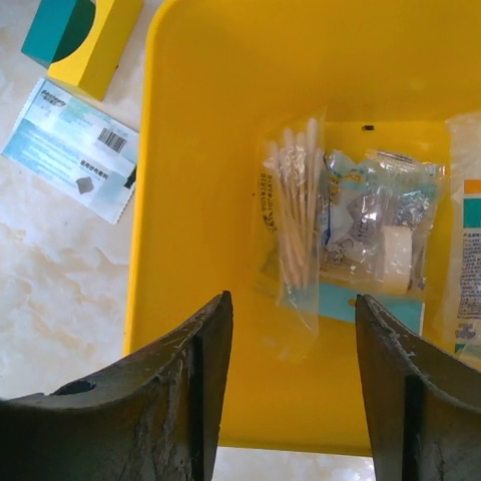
the white printed packet at (69, 142) lateral offset from jaws (centimetres) ... left: 15.3
the white printed packet at (69, 142) forward distance from tips along the gripper's axis (centimetres) ... 15.7
fingertip-to-yellow arch block lateral offset (centimetres) ... left: 13.2
